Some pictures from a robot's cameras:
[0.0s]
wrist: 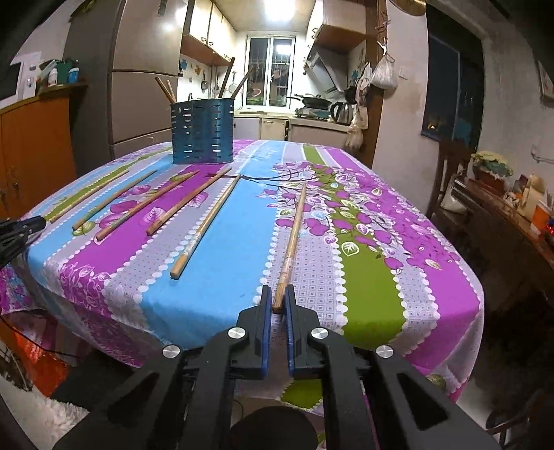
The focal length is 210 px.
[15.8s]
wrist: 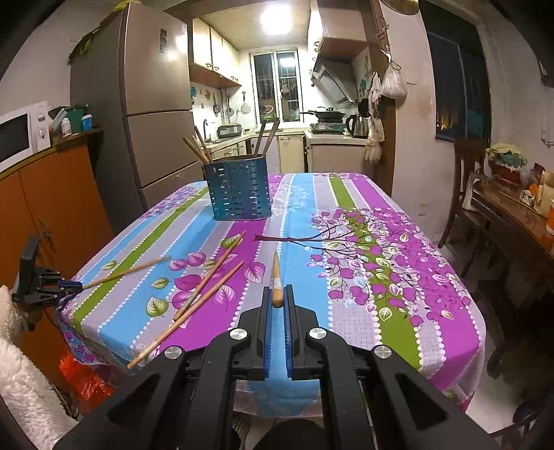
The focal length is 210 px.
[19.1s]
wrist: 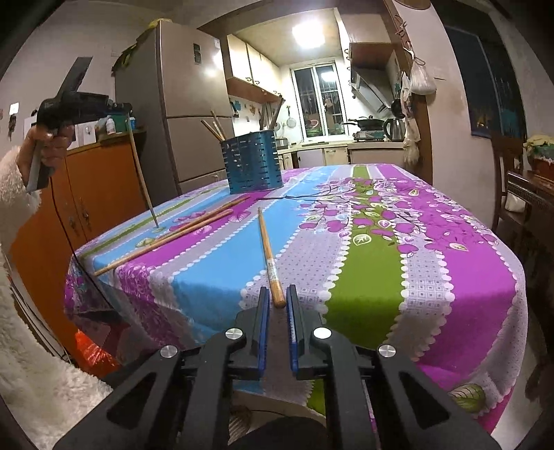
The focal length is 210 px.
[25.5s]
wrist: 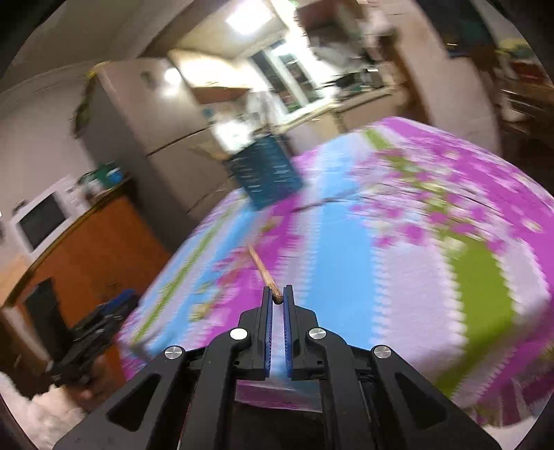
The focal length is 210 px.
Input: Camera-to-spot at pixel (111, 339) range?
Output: 15.7 cm
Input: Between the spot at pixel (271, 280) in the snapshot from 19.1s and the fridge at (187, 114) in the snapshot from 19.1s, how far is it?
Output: 115.5 cm
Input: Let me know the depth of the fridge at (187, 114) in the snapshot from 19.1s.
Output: 94.5 cm
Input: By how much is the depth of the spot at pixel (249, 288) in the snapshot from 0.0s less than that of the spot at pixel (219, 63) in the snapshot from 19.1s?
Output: 93.5 cm
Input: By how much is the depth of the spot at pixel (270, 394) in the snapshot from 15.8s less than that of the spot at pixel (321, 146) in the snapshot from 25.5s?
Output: 53.4 cm
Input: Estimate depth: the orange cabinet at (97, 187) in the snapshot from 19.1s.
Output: 74.1 cm
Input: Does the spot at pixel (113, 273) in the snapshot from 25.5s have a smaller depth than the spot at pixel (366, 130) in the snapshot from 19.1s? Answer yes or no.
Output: Yes
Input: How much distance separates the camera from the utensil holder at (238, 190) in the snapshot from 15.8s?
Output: 45.6 cm
